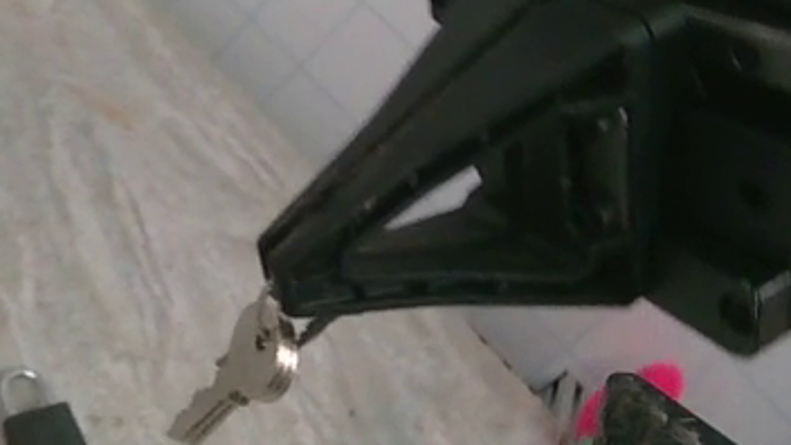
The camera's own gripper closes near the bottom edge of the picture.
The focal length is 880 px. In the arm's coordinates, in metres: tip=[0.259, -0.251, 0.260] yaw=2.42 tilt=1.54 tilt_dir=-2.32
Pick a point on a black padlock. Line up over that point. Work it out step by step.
Black padlock: at (39, 432)
Spot straight below the gripper: below the picture
Gap right in the picture: about 0.051 m
Gap up in the picture: about 0.194 m
Picture right, in the arm's axes = (cos(yaw), sin(yaw)) = (cos(2.42), sin(2.42)) = (-0.751, 0.661)
Picture up, in the arm's axes = (-sin(yaw), cos(yaw)) = (-0.661, -0.751)
Move = gap right * picture right + gap up * picture up = 0.051 * (-0.751, 0.661) + 0.194 * (-0.661, -0.751) = (-0.167, -0.112) m
New position = tip + move = (0.259, -0.251) + (-0.167, -0.112) = (0.092, -0.363) m
Distance to move = sqrt((-0.167)^2 + (-0.112)^2) = 0.201 m
Already lined up (within 0.02 m)? 0.201 >= 0.02, so no
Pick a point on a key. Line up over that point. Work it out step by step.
Key: at (248, 374)
Spot straight below the gripper: below the picture
Gap right in the picture: about 0.027 m
Gap up in the picture: about 0.062 m
Picture right, in the arm's axes = (cos(yaw), sin(yaw)) = (cos(2.42), sin(2.42)) = (-0.751, 0.661)
Picture up, in the arm's axes = (-sin(yaw), cos(yaw)) = (-0.661, -0.751)
Move = gap right * picture right + gap up * picture up = 0.027 * (-0.751, 0.661) + 0.062 * (-0.661, -0.751) = (-0.061, -0.029) m
New position = tip + move = (0.259, -0.251) + (-0.061, -0.029) = (0.198, -0.280) m
Distance to move = sqrt((-0.061)^2 + (-0.029)^2) = 0.068 m
Already lined up (within 0.02 m)? 0.068 >= 0.02, so no
